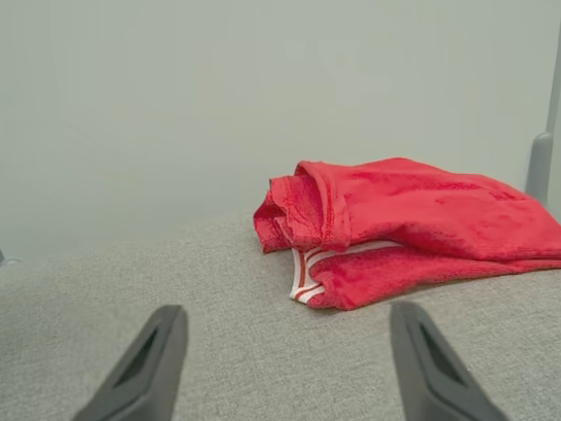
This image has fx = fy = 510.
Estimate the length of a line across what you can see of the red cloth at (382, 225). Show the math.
Actual span ≈ 21.4 cm
Edge pixels: (263, 247), (531, 198)
Apparent span = √((531 - 263)² + (247 - 198)²) = 272 px
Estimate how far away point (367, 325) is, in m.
0.31
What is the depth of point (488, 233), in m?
0.36
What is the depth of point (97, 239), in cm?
79.6
